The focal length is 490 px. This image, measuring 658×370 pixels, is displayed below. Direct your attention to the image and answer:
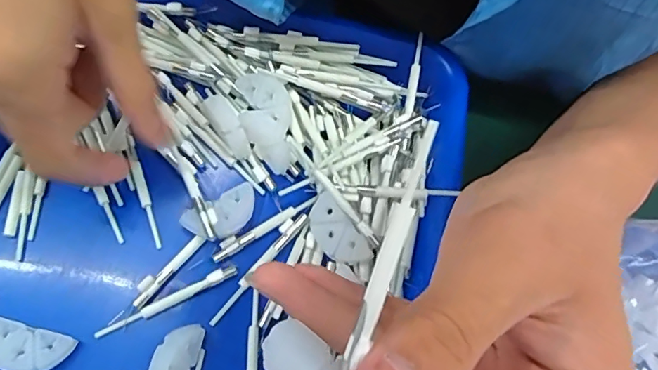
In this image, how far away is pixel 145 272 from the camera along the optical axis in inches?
9.24

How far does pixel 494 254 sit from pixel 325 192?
127mm

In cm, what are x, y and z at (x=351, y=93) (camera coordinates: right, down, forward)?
(1.2, -4.9, 26.6)

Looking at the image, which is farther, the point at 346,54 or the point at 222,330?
the point at 346,54

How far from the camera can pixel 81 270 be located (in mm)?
233

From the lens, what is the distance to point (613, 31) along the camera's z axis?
8.58 inches

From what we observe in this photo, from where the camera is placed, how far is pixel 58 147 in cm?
18.3

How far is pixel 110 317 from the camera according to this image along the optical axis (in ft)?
0.742

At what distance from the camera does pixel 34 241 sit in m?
0.232

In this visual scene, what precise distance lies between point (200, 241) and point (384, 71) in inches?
5.48

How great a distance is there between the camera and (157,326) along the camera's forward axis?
0.227 metres

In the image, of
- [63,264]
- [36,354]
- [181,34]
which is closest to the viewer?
[36,354]

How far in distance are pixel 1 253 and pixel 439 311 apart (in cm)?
21.1

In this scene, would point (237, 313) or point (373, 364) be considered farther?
point (237, 313)

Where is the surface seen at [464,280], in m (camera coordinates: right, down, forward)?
(0.034, 0.024, 0.128)

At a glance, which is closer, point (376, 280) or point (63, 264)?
point (376, 280)

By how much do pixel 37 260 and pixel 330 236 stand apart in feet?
0.468

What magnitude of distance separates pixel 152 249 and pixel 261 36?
128mm

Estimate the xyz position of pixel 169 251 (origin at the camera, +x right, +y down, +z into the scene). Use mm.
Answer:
(-79, 33, 240)

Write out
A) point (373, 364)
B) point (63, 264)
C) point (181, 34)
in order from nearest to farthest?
point (373, 364) → point (63, 264) → point (181, 34)

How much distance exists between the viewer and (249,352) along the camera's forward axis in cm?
22.8

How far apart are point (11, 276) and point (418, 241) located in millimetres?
197

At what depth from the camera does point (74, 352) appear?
8.53 inches
